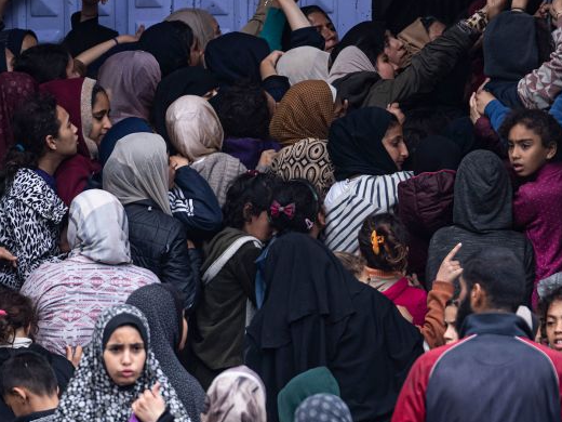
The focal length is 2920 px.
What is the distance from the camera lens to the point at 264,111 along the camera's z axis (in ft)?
49.4

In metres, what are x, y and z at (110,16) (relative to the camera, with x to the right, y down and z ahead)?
(-1.15, -1.31, 19.60)

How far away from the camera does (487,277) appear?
9474mm

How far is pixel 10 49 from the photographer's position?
18.0 meters

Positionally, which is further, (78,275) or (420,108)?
(420,108)

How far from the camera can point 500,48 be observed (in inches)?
569

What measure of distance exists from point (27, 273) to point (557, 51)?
2.69 m

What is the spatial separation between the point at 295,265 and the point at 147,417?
5.51ft

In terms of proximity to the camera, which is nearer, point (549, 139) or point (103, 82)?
point (549, 139)

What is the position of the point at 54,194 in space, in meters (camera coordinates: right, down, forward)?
(-1.03, -0.08, 13.31)

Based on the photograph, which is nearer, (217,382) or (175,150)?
(217,382)

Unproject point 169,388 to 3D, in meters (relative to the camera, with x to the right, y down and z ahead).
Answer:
(-0.40, 0.64, 10.53)

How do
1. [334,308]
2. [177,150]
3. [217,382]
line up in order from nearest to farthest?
[217,382], [334,308], [177,150]

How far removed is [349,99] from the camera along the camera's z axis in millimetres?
15566

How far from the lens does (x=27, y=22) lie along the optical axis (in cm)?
1969

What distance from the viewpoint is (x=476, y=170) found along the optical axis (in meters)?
12.8

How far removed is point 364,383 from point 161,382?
3.55 ft

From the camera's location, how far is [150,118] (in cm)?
1642

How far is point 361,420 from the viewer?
1121 cm

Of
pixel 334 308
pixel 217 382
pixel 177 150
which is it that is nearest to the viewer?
pixel 217 382

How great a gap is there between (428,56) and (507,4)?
1.90 feet

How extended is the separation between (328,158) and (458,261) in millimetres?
1860

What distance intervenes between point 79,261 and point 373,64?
488 centimetres
